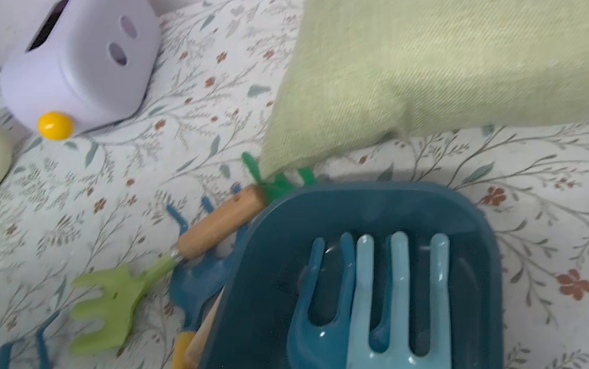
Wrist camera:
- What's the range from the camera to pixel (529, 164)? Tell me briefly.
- About 26.0 cm.
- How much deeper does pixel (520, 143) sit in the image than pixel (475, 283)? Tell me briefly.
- Close to 4.0 cm.
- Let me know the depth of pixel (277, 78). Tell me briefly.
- That's 45.2 cm.
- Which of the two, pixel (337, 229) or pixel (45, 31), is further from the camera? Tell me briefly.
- I think pixel (45, 31).
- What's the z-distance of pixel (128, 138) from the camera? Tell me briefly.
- Somewhere near 52.6 cm.
